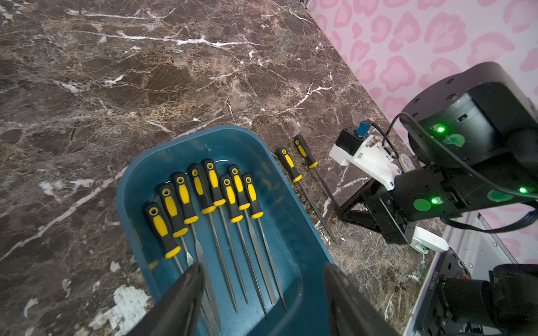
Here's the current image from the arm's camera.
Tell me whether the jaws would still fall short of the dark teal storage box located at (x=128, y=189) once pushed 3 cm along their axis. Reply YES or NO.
YES
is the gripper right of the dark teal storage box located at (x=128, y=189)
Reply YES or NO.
YES
